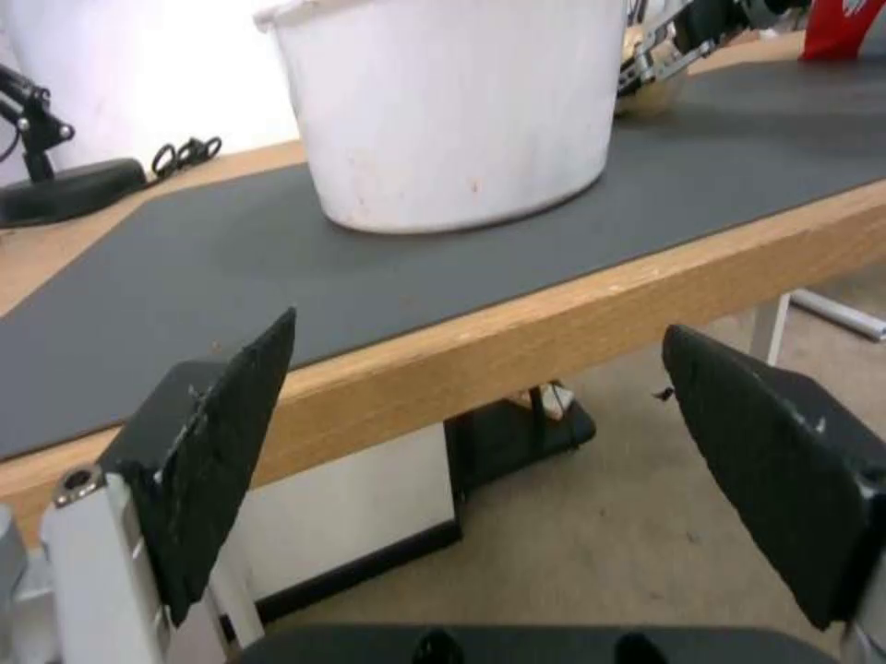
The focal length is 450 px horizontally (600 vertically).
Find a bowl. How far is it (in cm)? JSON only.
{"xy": [461, 112], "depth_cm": 21.9}
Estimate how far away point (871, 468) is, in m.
0.069
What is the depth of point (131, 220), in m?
0.405
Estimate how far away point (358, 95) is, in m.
0.217
